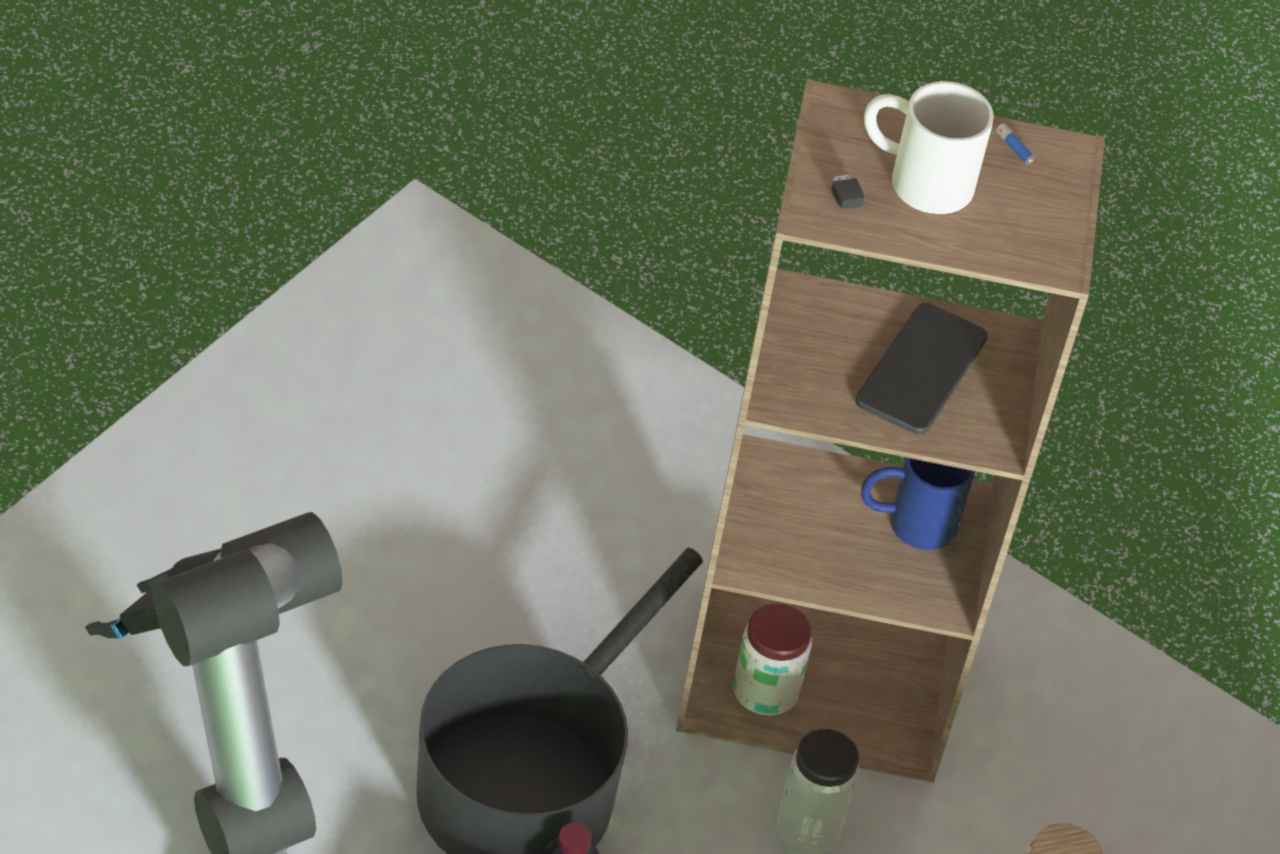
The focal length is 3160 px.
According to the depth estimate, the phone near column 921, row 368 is 286 cm from the camera.
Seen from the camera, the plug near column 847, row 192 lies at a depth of 265 cm.
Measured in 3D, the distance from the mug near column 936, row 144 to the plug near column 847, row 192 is 9 cm.
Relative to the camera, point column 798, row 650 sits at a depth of 311 cm.
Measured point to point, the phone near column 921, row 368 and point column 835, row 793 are 43 cm apart.
